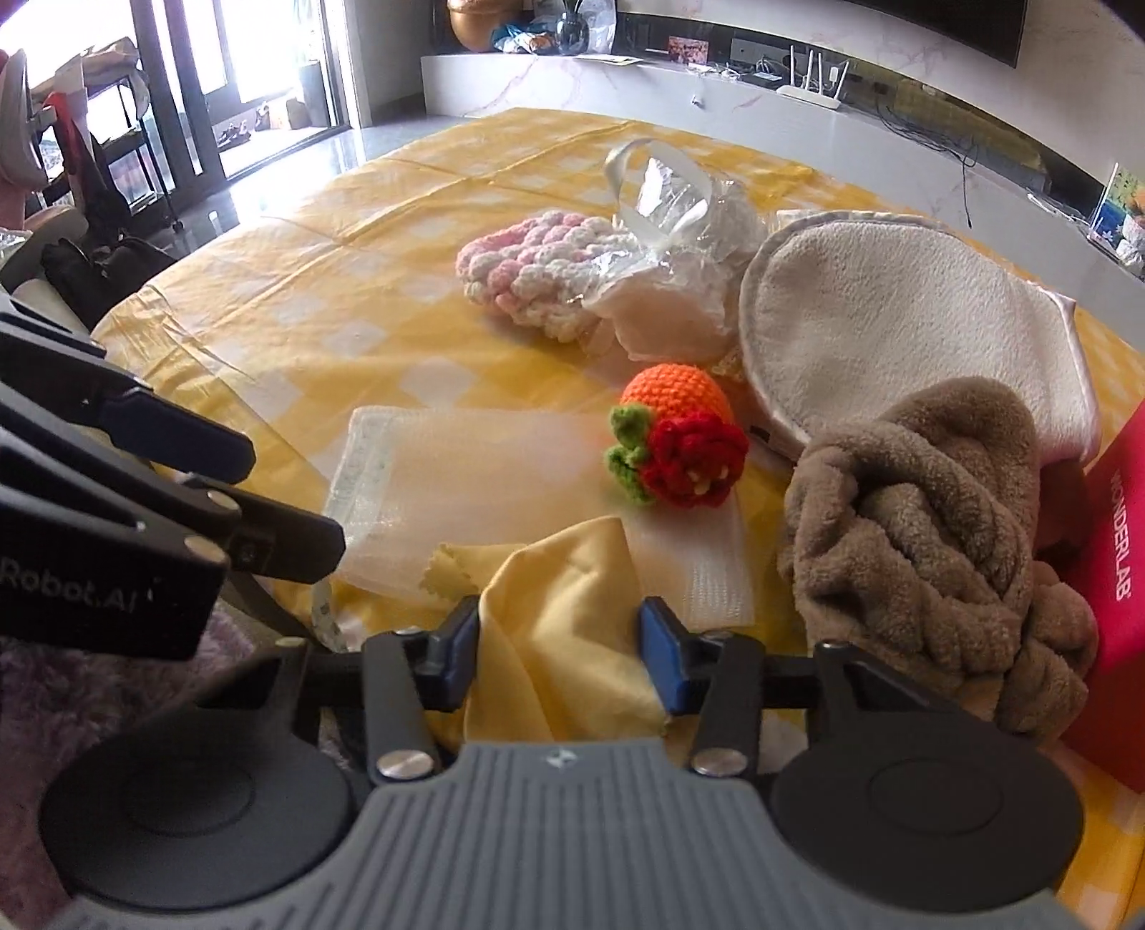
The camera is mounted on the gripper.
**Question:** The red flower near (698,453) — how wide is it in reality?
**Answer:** ~3.3 centimeters.

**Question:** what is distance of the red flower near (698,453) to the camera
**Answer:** ~16.4 centimeters.

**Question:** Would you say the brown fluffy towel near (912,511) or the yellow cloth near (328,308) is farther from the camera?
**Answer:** The yellow cloth.

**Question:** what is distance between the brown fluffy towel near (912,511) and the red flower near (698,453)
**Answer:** ~6.9 centimeters.

